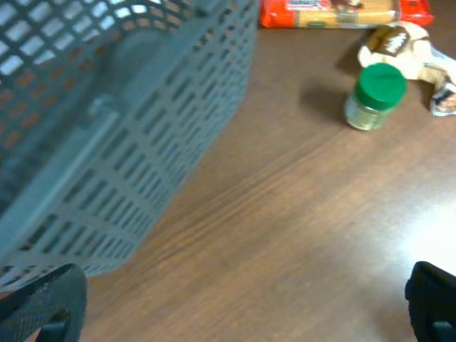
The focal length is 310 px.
Along the tool axis, the green-lidded jar sits beyond the tool tip by 0.343 metres.
Centering the tool tip on the green-lidded jar calls for a sideways translation of 0.156 metres right.
